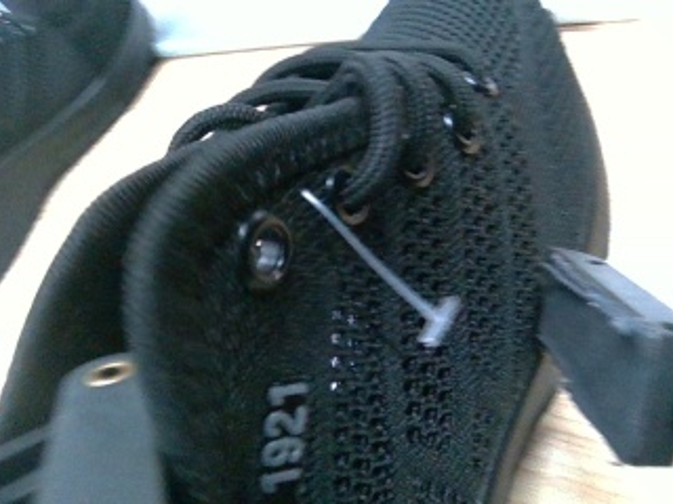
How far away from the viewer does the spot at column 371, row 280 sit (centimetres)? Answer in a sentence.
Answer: The estimated depth of the spot at column 371, row 280 from the camera is 8.3 centimetres.
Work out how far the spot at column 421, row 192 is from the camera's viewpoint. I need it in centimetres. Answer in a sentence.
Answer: Measured from the camera, the spot at column 421, row 192 is 8.6 centimetres away.
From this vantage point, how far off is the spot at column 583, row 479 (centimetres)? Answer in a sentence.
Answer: The camera is separated from the spot at column 583, row 479 by 11.4 centimetres.
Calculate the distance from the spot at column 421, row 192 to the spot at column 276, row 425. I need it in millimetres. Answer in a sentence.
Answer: A string stretched from the spot at column 421, row 192 to the spot at column 276, row 425 would measure 48 millimetres.
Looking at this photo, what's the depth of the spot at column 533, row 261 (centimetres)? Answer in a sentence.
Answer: From where the picture was taken, the spot at column 533, row 261 is about 8.7 centimetres away.
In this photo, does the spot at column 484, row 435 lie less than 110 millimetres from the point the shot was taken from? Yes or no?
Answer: Yes.
